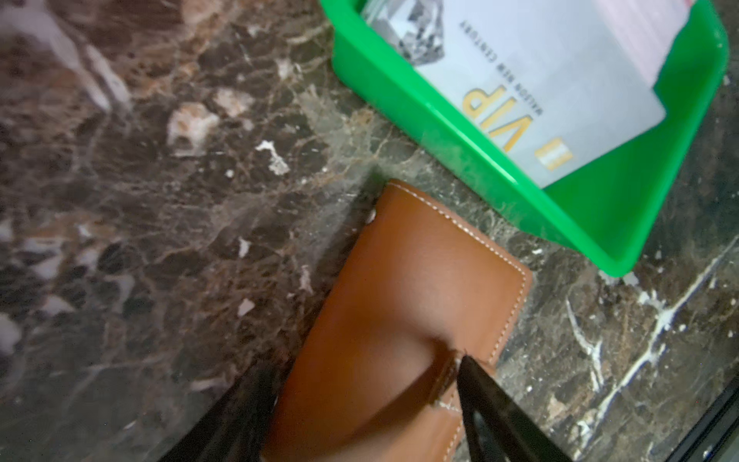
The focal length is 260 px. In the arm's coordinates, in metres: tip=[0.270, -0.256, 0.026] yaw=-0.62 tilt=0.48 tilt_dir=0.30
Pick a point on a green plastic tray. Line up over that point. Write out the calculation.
Green plastic tray: at (596, 210)
Where the gripper would land: (359, 373)
Offset right in the image ≈ 0.096 m
Offset up in the image ≈ 0.054 m
Image right, in the arm's axes = (cos(yaw), sin(yaw)) = (cos(-0.62), sin(-0.62)) = (0.814, -0.581)
Image up, in the arm's axes = (-sin(yaw), cos(yaw)) = (0.581, 0.814)
Move = offset right · image right + offset up · image up = 0.096 · (0.814, -0.581) + 0.054 · (0.581, 0.814) = (0.110, -0.012) m
Target = tip + move = (0.270, -0.256) + (0.110, -0.012) = (0.380, -0.268) m
Length of the move = √(0.110² + (-0.012)²) = 0.111 m
Lined up to begin with (within 0.02 m)? 0.111 ≥ 0.02, so no
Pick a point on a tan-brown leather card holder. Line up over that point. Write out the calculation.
Tan-brown leather card holder: at (429, 292)
Where the gripper would land: (359, 373)
Offset right in the image ≈ 0.023 m
Offset up in the image ≈ 0.028 m
Image right, in the arm's axes = (cos(yaw), sin(yaw)) = (cos(-0.62), sin(-0.62)) = (0.814, -0.581)
Image up, in the arm's axes = (-sin(yaw), cos(yaw)) = (0.581, 0.814)
Move = offset right · image right + offset up · image up = 0.023 · (0.814, -0.581) + 0.028 · (0.581, 0.814) = (0.035, 0.009) m
Target = tip + move = (0.270, -0.256) + (0.035, 0.009) = (0.305, -0.247) m
Length of the move = √(0.035² + 0.009²) = 0.036 m
Lined up to begin with (within 0.02 m)? 0.036 ≥ 0.02, so no
